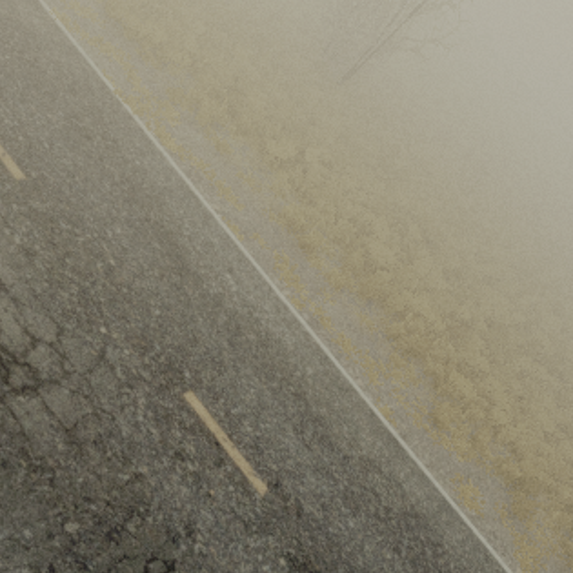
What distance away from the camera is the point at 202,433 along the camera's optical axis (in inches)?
311

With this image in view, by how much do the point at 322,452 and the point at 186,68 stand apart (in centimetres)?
1026

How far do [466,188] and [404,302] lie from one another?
1292 cm

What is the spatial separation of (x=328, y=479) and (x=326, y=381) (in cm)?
208

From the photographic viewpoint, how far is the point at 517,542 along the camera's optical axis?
11.1m

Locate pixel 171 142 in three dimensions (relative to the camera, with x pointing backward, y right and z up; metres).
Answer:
(-12.62, -2.42, 3.01)

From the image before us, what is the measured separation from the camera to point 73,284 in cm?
821

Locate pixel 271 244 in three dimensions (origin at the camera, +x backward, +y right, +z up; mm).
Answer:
(-12686, -303, 868)

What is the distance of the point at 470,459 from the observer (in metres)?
12.0

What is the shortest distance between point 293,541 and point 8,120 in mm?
7817

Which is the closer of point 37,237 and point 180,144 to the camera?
point 37,237

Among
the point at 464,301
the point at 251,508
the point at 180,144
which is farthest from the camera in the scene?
the point at 464,301

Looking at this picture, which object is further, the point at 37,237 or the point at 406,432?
the point at 406,432

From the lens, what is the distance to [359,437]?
32.8 ft

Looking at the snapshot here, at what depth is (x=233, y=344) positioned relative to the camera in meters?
9.46

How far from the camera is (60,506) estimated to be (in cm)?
618

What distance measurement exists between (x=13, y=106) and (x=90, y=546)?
7.28 m

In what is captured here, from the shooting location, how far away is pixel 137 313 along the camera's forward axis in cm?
858

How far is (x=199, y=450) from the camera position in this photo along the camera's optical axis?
302 inches

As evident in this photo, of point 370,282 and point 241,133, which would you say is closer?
point 370,282

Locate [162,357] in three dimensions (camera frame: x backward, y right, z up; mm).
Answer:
(-8336, -1769, -1041)

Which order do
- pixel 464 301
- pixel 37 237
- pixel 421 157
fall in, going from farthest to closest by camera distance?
pixel 421 157 > pixel 464 301 > pixel 37 237

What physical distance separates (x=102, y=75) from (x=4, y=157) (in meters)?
4.28
